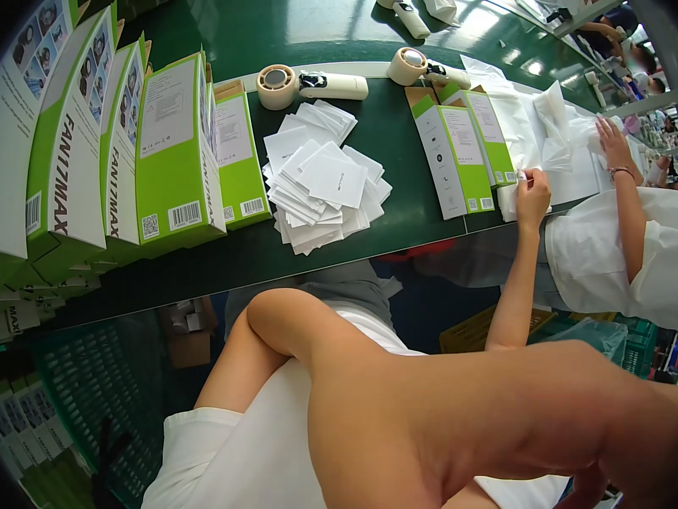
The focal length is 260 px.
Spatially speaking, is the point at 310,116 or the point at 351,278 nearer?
the point at 310,116

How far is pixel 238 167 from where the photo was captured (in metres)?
0.282

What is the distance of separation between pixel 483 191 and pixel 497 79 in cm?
34.0

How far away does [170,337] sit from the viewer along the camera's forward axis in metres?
0.867

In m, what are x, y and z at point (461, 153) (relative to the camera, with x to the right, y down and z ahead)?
(0.176, -0.149, 0.331)

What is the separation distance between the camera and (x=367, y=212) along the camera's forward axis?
0.357 m

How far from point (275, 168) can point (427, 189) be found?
23.1 cm

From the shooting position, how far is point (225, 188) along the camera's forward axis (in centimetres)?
28.3

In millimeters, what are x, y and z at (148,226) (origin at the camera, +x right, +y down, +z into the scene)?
(-143, -22, 157)

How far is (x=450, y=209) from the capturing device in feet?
1.182

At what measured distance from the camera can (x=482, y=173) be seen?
0.339 metres

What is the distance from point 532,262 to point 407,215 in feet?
0.789

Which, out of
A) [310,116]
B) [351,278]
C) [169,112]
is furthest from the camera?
[351,278]

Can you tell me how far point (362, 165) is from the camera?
349 millimetres

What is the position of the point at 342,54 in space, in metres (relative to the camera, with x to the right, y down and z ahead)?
(0.002, -0.356, 0.365)

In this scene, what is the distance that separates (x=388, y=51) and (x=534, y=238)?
17.09 inches

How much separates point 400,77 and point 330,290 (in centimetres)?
41.8

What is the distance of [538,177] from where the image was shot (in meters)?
0.347

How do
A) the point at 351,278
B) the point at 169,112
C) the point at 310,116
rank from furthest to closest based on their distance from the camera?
the point at 351,278 → the point at 310,116 → the point at 169,112

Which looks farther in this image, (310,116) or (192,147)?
(310,116)

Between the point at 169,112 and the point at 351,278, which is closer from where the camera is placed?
the point at 169,112

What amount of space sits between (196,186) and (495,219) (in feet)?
1.488

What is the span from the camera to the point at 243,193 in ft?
0.936
